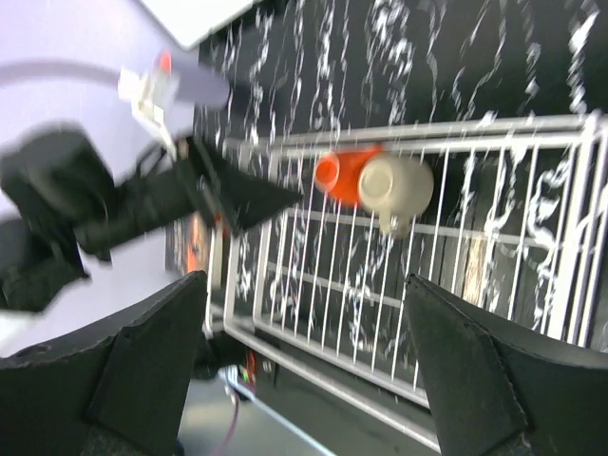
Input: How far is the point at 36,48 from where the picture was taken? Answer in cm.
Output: The point at 36,48 sits about 65.5 centimeters away.
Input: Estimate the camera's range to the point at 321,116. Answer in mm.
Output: It's 551 millimeters away.
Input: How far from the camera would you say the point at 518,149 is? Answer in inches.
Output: The depth is 14.2 inches.
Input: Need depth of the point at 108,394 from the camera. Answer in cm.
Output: Looks like 7.6 centimeters.
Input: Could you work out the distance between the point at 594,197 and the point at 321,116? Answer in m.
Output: Best guess: 0.355 meters.
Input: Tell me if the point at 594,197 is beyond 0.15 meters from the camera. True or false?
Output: true
